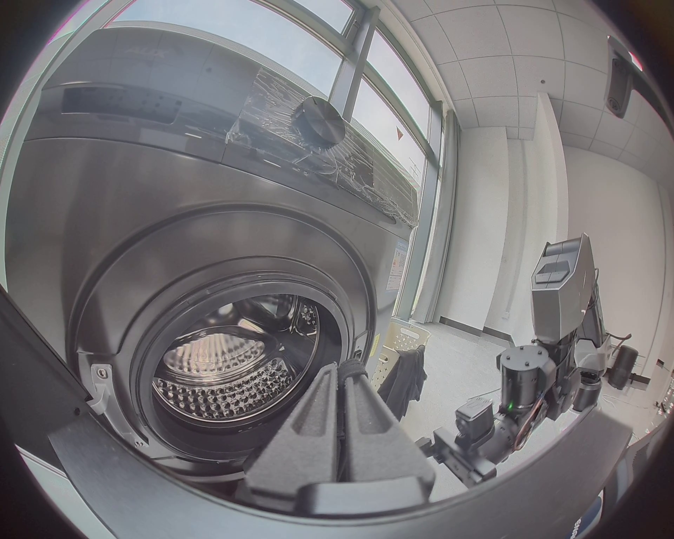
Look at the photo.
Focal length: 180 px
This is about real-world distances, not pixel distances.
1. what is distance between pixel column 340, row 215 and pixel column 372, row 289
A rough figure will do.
Just about 6 in.
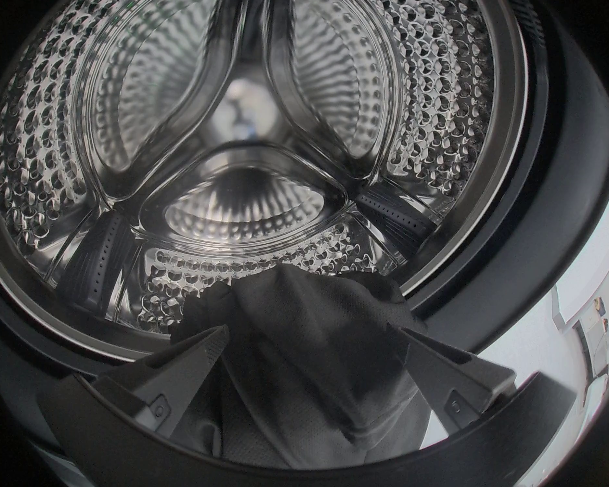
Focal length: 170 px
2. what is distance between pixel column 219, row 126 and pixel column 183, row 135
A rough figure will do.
Just about 2 in.
